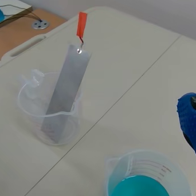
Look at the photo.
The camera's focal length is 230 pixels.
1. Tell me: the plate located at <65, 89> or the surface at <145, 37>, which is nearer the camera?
The plate located at <65, 89>.
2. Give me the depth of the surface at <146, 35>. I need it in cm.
56.0 cm.
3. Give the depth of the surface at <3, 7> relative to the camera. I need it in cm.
107.4 cm.
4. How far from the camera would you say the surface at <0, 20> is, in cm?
99.8 cm.
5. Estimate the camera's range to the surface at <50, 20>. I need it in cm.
101.4 cm.
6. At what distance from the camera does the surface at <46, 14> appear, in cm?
104.9 cm.
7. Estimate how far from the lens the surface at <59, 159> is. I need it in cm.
35.0 cm.
